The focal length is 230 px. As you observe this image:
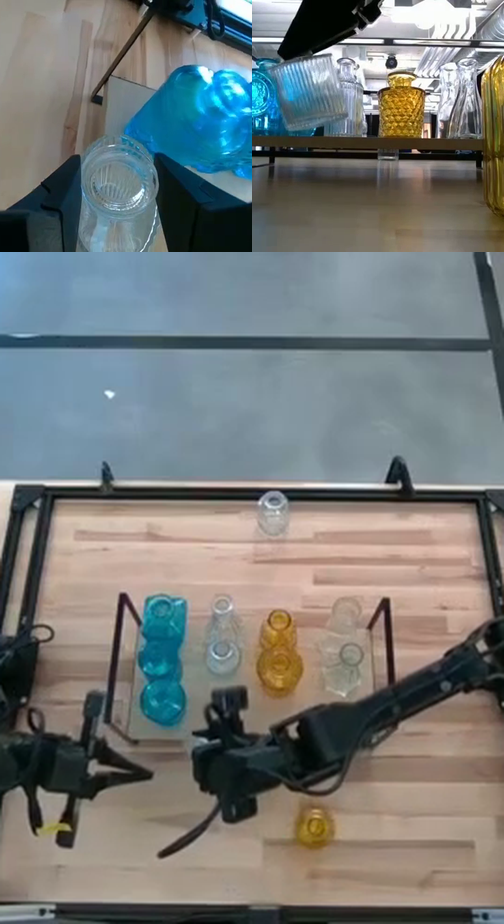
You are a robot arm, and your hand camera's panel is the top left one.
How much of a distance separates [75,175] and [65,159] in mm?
153

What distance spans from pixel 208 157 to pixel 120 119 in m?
0.09

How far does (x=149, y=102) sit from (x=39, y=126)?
116mm

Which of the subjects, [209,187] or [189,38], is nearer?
[209,187]

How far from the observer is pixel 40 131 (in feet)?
0.73

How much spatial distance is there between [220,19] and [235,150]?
315 mm

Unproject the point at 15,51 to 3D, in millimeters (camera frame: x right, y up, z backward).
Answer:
(-126, 85, -243)

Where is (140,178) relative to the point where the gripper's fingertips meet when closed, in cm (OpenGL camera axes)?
(1.1, -0.6, -0.2)

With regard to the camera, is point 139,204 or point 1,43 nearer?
point 139,204

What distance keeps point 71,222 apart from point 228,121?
0.12m

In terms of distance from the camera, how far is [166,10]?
388 millimetres

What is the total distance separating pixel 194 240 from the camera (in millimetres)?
67

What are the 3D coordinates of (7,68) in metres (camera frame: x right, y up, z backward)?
(-0.129, 0.062, -0.231)

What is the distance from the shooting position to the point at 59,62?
0.27m

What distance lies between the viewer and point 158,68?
13.73 inches

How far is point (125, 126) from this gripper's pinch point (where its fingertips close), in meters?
0.11

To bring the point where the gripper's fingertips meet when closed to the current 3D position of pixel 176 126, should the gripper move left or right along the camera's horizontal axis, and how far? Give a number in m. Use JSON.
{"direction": "right", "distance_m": 0.038}

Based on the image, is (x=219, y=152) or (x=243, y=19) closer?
(x=219, y=152)

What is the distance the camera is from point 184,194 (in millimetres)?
72

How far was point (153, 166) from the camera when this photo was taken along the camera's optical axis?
0.10 m

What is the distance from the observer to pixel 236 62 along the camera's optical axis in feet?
1.52

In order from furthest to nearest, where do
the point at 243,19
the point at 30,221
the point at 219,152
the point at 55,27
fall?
the point at 243,19
the point at 55,27
the point at 219,152
the point at 30,221

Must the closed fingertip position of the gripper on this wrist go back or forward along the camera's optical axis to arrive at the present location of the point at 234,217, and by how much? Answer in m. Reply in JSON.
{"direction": "back", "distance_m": 0.057}

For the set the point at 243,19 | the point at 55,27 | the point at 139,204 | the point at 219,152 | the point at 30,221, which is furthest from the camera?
the point at 243,19

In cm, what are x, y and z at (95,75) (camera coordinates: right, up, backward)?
(-3.9, 6.3, -28.6)

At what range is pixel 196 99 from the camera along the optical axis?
0.498 feet
